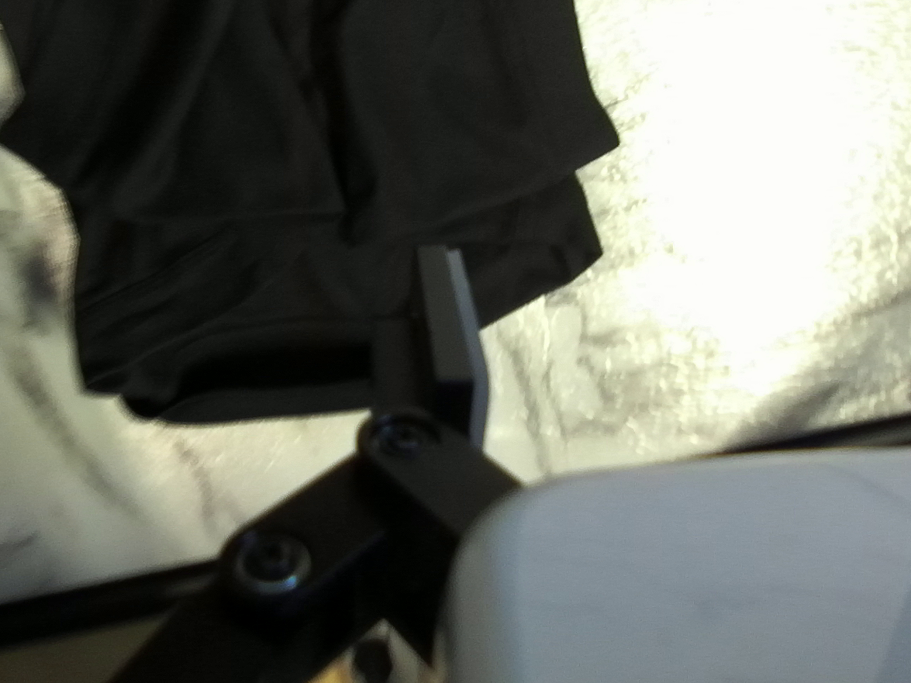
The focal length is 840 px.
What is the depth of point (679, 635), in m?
0.063
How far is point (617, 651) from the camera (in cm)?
6.3
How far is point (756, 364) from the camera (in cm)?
46.6
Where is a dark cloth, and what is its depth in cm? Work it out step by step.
Position in the image: (309, 105)
Edges: (16, 152), (578, 39)
Size in pixels = √((578 − 16)² + (152 − 39)²) = 573 px
Actual size ≈ 26.5 cm
Depth = focal length × actual size / size in pixels = 840 × 26.5 / 573 = 38.8 cm
